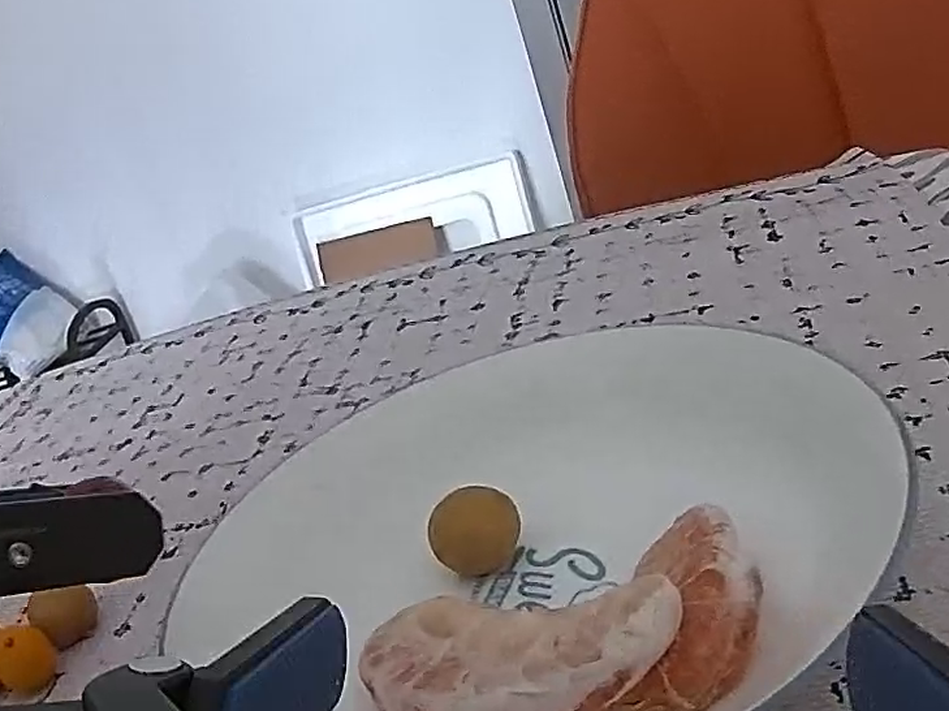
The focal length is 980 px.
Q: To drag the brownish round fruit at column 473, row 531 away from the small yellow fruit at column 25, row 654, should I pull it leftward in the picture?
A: No.
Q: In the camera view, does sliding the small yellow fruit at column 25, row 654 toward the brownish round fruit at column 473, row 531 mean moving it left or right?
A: Right.
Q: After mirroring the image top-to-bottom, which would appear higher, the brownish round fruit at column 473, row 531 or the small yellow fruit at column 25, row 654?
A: The small yellow fruit.
